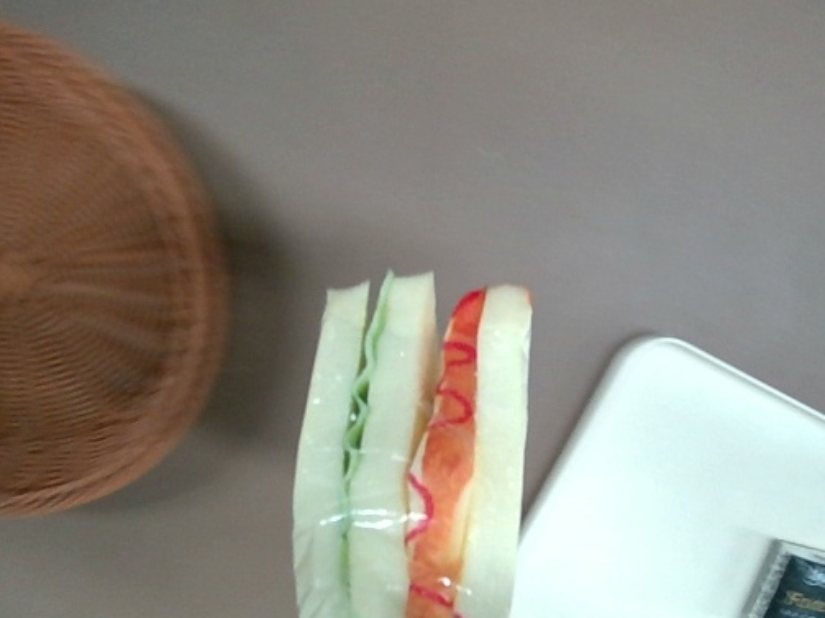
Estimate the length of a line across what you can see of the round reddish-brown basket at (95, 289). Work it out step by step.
Physical span ≈ 25.0 cm
Edges: (93, 68), (93, 499)
Span in pixels = 499 - 68 = 431 px
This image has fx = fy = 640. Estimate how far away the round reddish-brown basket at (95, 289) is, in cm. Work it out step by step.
Distance = focal length × physical span / span in pixels = 640 × 25.0 / 431 = 37.1 cm
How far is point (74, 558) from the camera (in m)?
0.462
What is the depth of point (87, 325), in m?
0.408
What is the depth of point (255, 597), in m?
0.474
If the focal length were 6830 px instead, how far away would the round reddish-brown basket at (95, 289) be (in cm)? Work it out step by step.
Distance = focal length × physical span / span in pixels = 6830 × 25.0 / 431 = 396.2 cm
